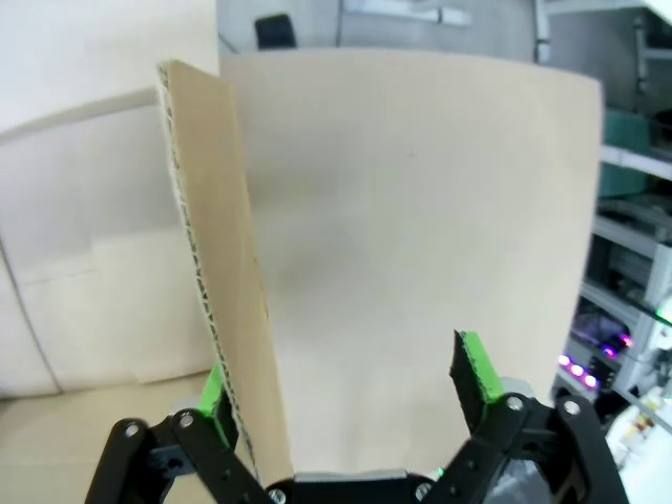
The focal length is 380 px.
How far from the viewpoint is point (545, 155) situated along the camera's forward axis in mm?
386

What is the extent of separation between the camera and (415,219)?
36.3 cm

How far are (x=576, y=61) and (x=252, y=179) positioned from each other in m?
1.64

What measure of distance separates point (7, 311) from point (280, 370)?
11.14 inches

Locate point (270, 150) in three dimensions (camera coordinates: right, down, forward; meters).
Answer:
(-0.054, -0.089, 0.299)

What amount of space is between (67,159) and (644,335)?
4.960ft

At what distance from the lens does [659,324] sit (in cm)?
95.7

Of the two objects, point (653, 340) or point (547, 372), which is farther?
point (653, 340)

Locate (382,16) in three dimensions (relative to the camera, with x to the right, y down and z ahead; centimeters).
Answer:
(14.0, -75.2, 100.9)

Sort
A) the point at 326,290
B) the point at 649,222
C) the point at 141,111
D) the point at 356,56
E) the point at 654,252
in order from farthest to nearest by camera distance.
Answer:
the point at 649,222
the point at 654,252
the point at 326,290
the point at 356,56
the point at 141,111

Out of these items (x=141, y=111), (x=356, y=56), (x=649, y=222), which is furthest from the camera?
(x=649, y=222)

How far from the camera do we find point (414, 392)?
0.45 meters

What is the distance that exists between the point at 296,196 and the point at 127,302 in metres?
0.17

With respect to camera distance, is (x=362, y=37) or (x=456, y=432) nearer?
(x=456, y=432)

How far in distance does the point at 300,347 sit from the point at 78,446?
23.8 centimetres

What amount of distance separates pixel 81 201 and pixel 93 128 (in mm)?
58

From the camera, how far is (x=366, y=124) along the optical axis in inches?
12.41

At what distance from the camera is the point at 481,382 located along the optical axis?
11.1cm

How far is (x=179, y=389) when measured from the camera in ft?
1.07

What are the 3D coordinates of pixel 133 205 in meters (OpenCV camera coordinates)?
(-0.158, -0.044, 0.269)

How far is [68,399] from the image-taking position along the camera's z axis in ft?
0.99

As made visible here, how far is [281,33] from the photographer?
954 millimetres

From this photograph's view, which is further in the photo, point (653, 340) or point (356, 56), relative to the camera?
point (653, 340)
